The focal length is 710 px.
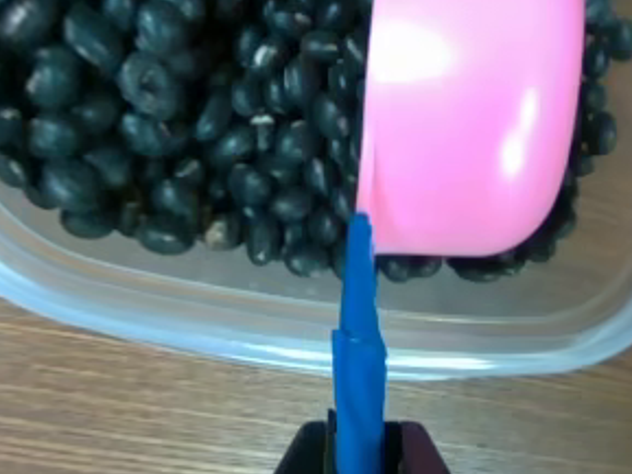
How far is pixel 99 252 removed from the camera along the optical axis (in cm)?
12.3

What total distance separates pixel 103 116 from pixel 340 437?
2.94 inches

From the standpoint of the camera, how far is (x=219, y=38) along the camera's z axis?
0.439 feet

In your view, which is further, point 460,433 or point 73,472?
point 460,433

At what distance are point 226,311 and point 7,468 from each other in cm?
10.1

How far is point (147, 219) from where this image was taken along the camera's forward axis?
136mm

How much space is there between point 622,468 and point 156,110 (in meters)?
0.217

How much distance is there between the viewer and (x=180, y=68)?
0.420ft

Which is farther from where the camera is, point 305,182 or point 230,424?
point 230,424

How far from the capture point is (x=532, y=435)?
0.238 meters

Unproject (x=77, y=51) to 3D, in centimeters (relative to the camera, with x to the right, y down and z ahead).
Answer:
(-3.9, -3.1, 11.9)

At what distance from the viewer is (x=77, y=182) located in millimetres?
122

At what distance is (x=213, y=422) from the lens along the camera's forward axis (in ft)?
0.659

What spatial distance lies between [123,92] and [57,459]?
10.9cm

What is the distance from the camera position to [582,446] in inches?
9.68

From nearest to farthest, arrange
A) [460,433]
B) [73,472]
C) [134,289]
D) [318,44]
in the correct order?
[134,289] → [318,44] → [73,472] → [460,433]

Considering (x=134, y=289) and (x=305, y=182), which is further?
(x=305, y=182)

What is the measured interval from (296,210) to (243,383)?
0.237 ft

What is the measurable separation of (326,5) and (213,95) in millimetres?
29

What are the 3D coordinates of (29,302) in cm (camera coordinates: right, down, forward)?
(-4.2, 1.0, 10.8)

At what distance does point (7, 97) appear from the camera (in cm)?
11.5

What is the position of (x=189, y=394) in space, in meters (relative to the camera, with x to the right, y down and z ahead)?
(-0.034, 0.042, 0.197)

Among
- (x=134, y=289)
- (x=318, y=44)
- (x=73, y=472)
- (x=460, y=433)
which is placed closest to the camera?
(x=134, y=289)
